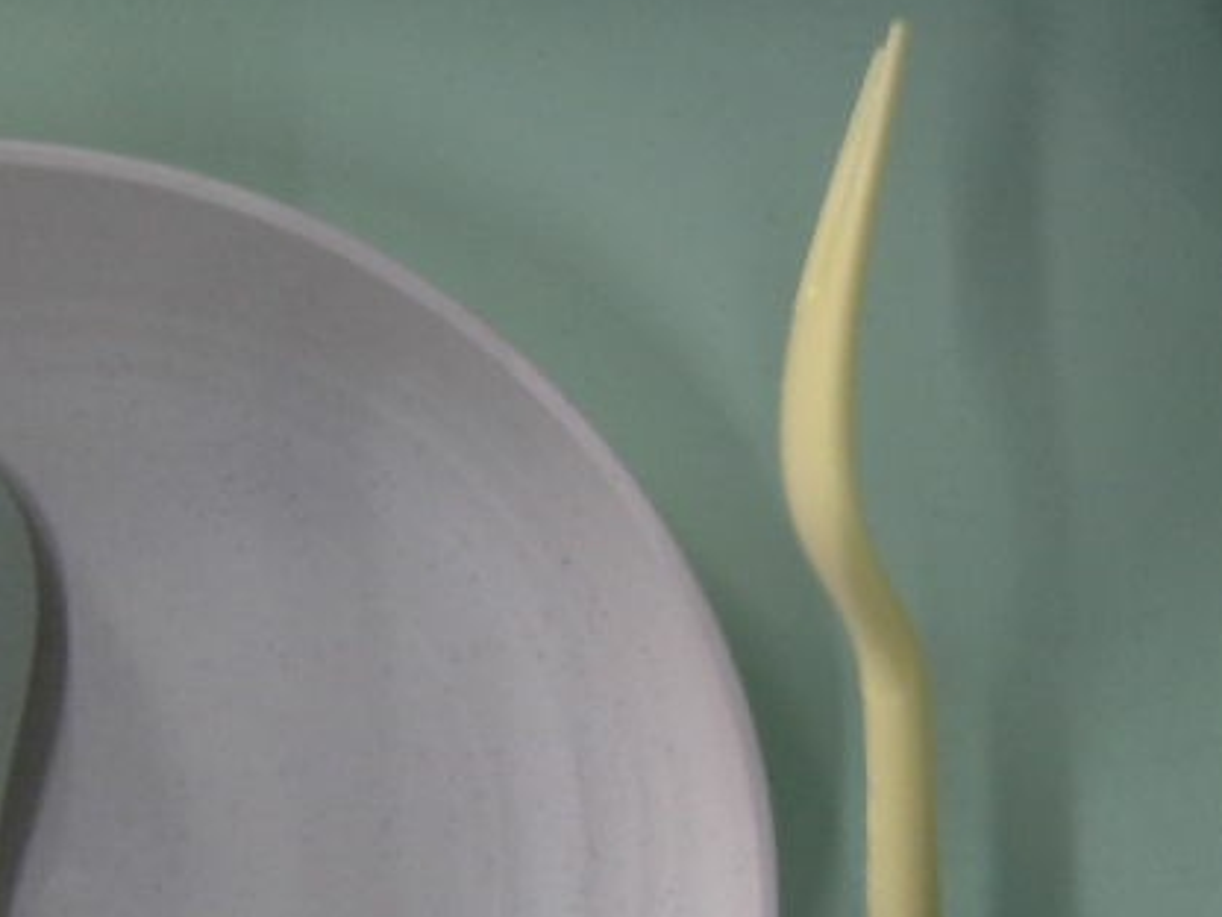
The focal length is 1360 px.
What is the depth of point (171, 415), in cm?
18.5
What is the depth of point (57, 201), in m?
0.17
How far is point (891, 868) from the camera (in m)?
0.15
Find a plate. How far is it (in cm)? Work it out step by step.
Location: (395, 880)
Edge pixels: (37, 712), (694, 582)
Size in pixels = sqrt((694 - 37)**2 + (712 - 582)**2) = 670 px
Physical size ~ 9.2 cm
Depth = focal length * physical size / size in pixels = 1360 * 9.2 / 670 = 18.7 cm
